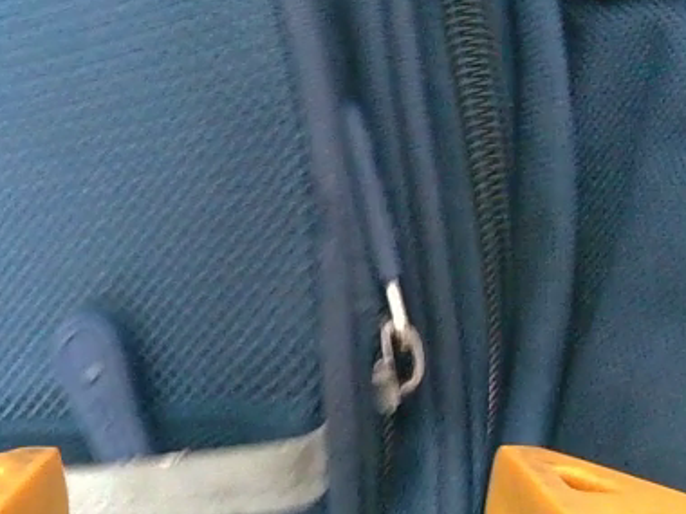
Query: Distance from the surface at x=452, y=397 to the surface at x=15, y=161? I need it in centimeters.
Result: 7.9 cm
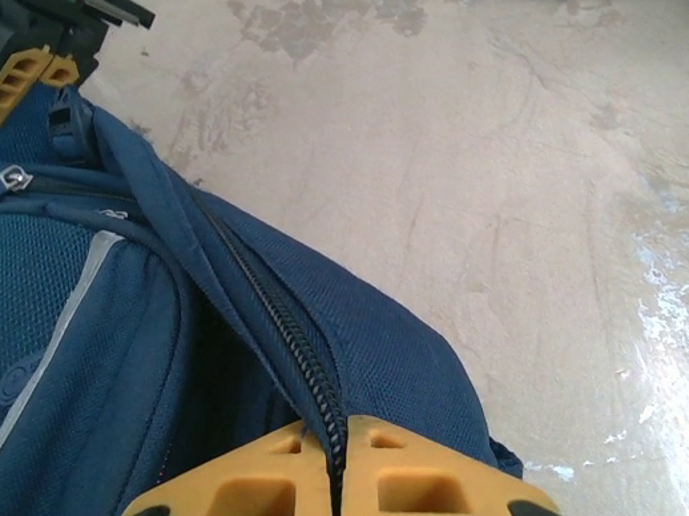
Query: Distance from the surface at x=609, y=41 to the surface at x=556, y=287? I need it in centimeters.
Result: 20.4 cm
